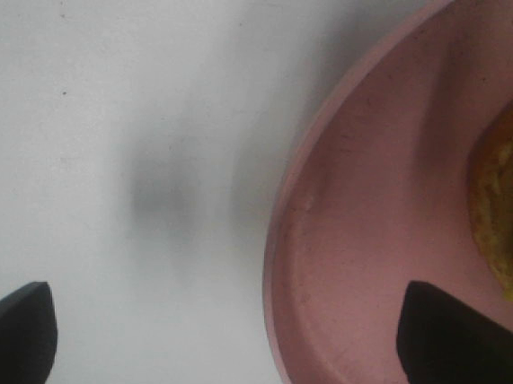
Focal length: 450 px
<question>For the gripper to line up with the burger at <496, 215>, what vertical move in the end effector's frame is needed? Tell me briefly.</question>
<answer>Roughly 0.009 metres up.</answer>
<question>What left-right shift would put the TCP in line with the burger at <496, 215>? Tell me briefly.</question>
<answer>Looks like 0.096 metres to the right.</answer>
<question>How far would my fingertips travel in a straight line to get to the pink plate at <361, 268>? Answer in a sentence.</question>
<answer>The fingertips are 0.079 metres from the pink plate at <361, 268>.</answer>
